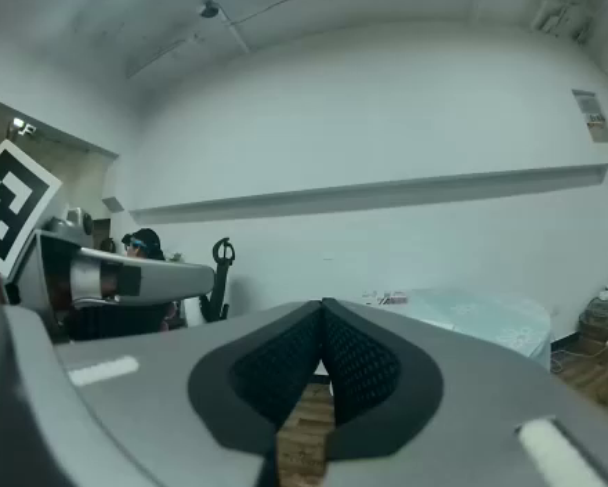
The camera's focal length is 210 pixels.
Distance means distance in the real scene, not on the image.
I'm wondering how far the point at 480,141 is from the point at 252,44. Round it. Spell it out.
two hundred twenty-five centimetres

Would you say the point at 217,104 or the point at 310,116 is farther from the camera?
the point at 217,104

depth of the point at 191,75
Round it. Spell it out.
one hundred eighty-five centimetres

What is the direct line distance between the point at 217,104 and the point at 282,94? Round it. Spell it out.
seventy-one centimetres

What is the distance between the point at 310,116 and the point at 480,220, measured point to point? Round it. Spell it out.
one hundred fifty centimetres

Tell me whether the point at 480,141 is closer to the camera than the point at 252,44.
yes

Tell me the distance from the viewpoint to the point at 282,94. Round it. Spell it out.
one hundred forty-eight centimetres

